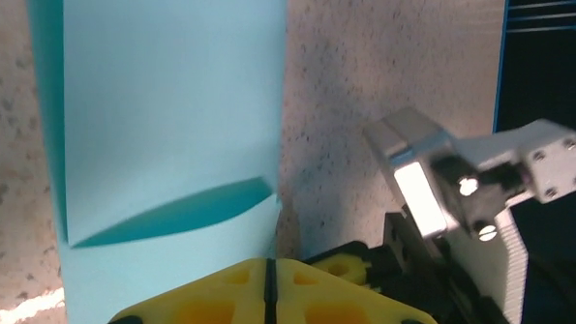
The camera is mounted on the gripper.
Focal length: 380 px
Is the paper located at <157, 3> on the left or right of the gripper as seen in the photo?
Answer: Left
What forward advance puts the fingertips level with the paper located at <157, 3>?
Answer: 6.1 cm
